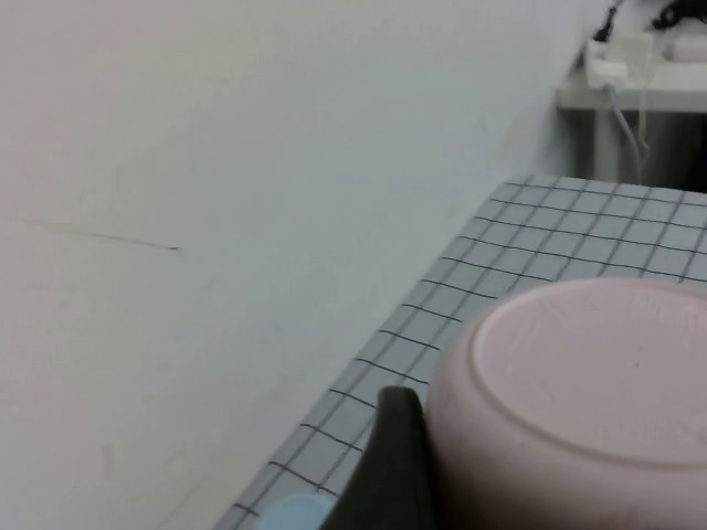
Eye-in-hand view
- Checking: how far is the point at (172, 285) from my camera right now, in millimetres? Roughly is fine. Digits only.
= 540
- Compare the depth of the point at (183, 316) and the point at (653, 59); which is closer to the camera?
= point at (183, 316)
- Checking: how far is the point at (651, 133) from my camera right now, in millimetres? Roughly is fine. Digits only.
= 1262
- From the camera, how far is the point at (653, 40), in millimetres? Roughly is fine. Digits only.
= 1157
- Could you estimate how far the point at (28, 430) is from the camera, in millimetres? Roughly is fine. Digits only.
= 464
- Could you tell me how far apart the point at (28, 430) and the point at (653, 40) really are, in millimetres? Roughly is fine. Digits only.
= 1127
